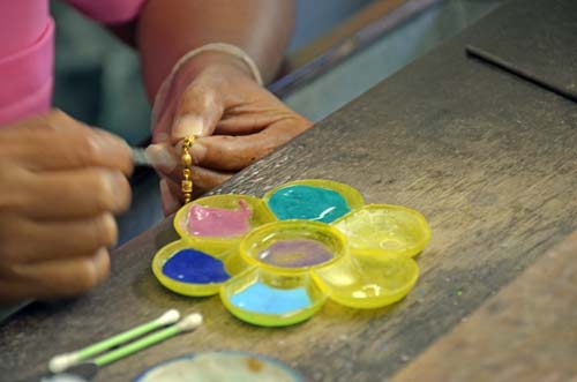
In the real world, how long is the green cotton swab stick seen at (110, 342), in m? about 0.069 m
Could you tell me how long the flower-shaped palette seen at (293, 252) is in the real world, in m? about 0.144 m
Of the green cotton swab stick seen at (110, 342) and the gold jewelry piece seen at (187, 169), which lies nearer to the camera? the green cotton swab stick
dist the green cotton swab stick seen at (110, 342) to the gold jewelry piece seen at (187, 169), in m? about 0.190 m
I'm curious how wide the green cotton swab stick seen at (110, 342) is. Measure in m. about 0.004 m
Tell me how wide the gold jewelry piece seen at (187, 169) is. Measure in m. about 0.006 m
